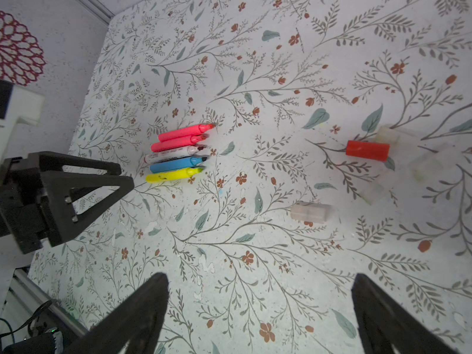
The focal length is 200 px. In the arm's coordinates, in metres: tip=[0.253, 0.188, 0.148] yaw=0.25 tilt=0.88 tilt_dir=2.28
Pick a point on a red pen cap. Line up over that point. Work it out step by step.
Red pen cap: pixel (360, 149)
Going straight down, the gripper lands at: (317, 257)
Gap right in the picture: about 0.054 m
Gap up in the picture: about 0.100 m
Picture right, in the arm's axes = (cos(yaw), sin(yaw)) = (cos(0.25), sin(0.25)) = (0.969, 0.247)
Picture up, in the arm's axes = (-sin(yaw), cos(yaw)) = (-0.247, 0.969)
Move = gap right * picture right + gap up * picture up = 0.054 * (0.969, 0.247) + 0.100 * (-0.247, 0.969) = (0.028, 0.110) m
Target = tip + move = (0.253, 0.188) + (0.028, 0.110) = (0.281, 0.298) m
Length of the move = sqrt(0.028^2 + 0.110^2) = 0.114 m
Lined up to begin with (within 0.02 m)? 0.114 >= 0.02, so no
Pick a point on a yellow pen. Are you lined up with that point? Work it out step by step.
Yellow pen: pixel (183, 173)
Going straight down, the gripper lands at: (317, 257)
Gap right in the picture: about -0.193 m
Gap up in the picture: about 0.108 m
Picture right, in the arm's axes = (cos(yaw), sin(yaw)) = (cos(0.25), sin(0.25)) = (0.969, 0.247)
Picture up, in the arm's axes = (-sin(yaw), cos(yaw)) = (-0.247, 0.969)
Move = gap right * picture right + gap up * picture up = -0.193 * (0.969, 0.247) + 0.108 * (-0.247, 0.969) = (-0.214, 0.057) m
Target = tip + move = (0.253, 0.188) + (-0.214, 0.057) = (0.039, 0.245) m
Length of the move = sqrt((-0.214)^2 + 0.057^2) = 0.221 m
Lined up (within 0.02 m)? 0.221 >= 0.02, so no
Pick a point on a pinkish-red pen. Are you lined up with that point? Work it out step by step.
Pinkish-red pen: pixel (186, 140)
Going straight down, the gripper lands at: (317, 257)
Gap right in the picture: about -0.188 m
Gap up in the picture: about 0.158 m
Picture right, in the arm's axes = (cos(yaw), sin(yaw)) = (cos(0.25), sin(0.25)) = (0.969, 0.247)
Picture up, in the arm's axes = (-sin(yaw), cos(yaw)) = (-0.247, 0.969)
Move = gap right * picture right + gap up * picture up = -0.188 * (0.969, 0.247) + 0.158 * (-0.247, 0.969) = (-0.221, 0.107) m
Target = tip + move = (0.253, 0.188) + (-0.221, 0.107) = (0.032, 0.295) m
Length of the move = sqrt((-0.221)^2 + 0.107^2) = 0.246 m
Lined up (within 0.02 m)? 0.246 >= 0.02, so no
